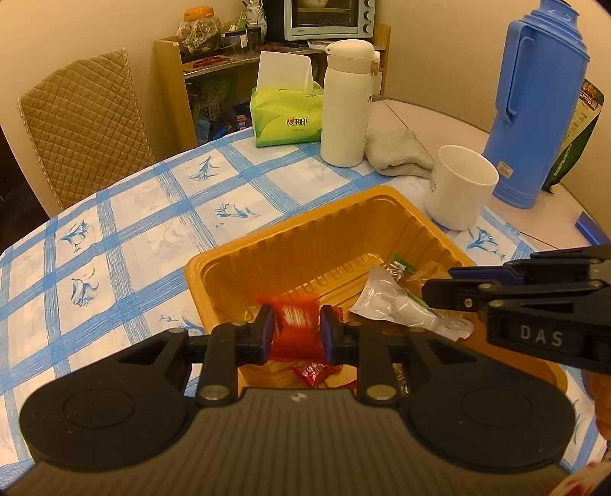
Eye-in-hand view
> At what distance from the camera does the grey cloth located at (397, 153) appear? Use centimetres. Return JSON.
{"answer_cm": 39.5}
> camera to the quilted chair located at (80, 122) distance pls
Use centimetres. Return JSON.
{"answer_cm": 69.9}
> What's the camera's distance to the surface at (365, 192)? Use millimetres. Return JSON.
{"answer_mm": 275}
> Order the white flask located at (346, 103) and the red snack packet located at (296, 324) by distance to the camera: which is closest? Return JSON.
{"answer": "red snack packet"}
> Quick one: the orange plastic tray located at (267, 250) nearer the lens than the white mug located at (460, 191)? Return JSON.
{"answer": true}
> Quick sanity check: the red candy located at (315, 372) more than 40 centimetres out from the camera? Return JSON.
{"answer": false}
